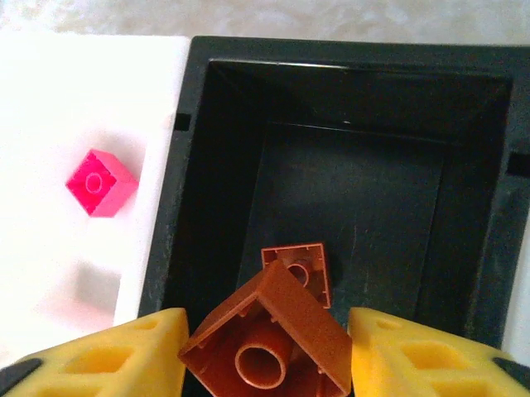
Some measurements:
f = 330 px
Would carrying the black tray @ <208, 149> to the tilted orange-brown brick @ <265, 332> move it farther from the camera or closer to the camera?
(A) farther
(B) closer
(B)
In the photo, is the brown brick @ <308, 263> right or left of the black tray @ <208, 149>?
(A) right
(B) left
(A)
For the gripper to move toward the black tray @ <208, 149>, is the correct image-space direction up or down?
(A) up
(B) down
(A)
